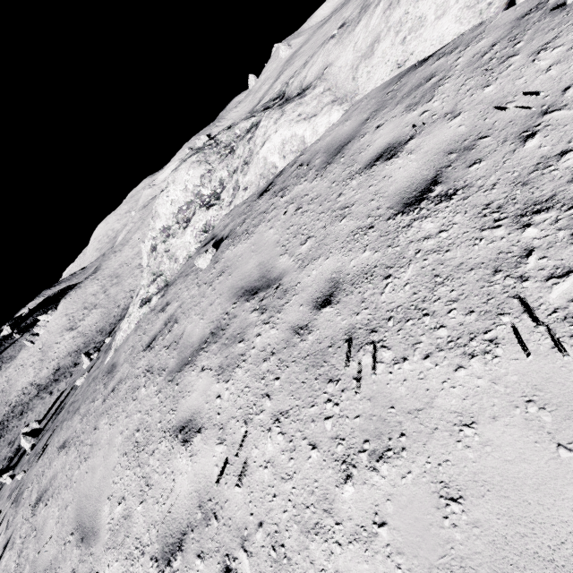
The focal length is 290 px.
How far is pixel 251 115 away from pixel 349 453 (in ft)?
35.4

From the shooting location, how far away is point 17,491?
8383mm

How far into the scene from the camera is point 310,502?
2021 mm

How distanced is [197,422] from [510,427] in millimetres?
3059

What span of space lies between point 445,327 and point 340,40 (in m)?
7.58

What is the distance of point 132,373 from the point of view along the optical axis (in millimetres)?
5953

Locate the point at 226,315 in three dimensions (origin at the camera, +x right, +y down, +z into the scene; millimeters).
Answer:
(-901, 434, 4273)

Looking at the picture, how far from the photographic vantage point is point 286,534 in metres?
2.04

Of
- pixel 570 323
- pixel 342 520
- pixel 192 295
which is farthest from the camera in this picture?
pixel 192 295

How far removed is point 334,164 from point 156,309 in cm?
580

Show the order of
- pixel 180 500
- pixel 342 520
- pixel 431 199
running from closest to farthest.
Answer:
pixel 342 520 → pixel 431 199 → pixel 180 500

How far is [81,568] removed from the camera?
3678 mm

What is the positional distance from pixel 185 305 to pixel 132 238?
75058mm

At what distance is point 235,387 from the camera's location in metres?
3.23

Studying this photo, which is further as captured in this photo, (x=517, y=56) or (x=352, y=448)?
(x=517, y=56)

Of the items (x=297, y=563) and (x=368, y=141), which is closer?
(x=297, y=563)

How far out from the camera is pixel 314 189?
439 cm

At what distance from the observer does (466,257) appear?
2.13m

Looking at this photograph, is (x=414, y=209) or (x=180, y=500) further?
(x=180, y=500)

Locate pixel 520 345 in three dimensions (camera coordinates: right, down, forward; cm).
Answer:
(133, 33, 163)

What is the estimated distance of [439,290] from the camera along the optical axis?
2.14 m

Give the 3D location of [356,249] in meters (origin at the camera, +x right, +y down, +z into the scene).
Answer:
(0.74, -0.39, 3.02)

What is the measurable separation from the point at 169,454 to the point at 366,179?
4123mm
